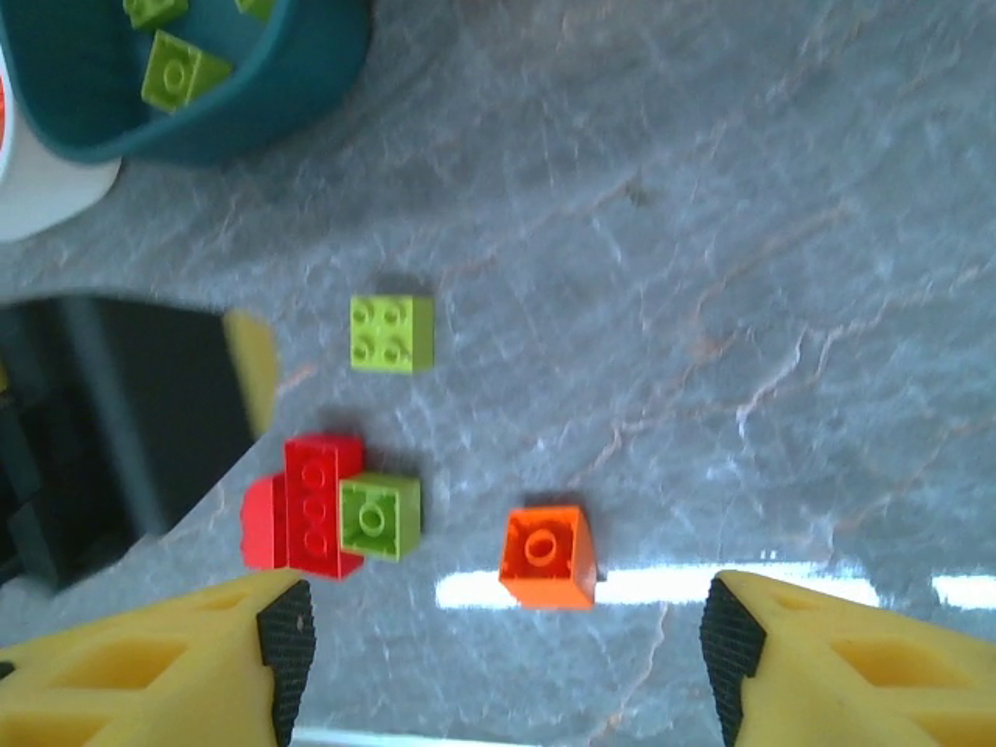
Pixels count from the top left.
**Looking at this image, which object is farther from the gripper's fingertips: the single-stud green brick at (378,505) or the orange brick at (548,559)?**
the single-stud green brick

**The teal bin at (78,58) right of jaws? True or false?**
false

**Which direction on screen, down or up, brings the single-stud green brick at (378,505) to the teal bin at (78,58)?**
up

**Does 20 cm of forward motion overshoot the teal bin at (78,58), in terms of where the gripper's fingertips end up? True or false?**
false

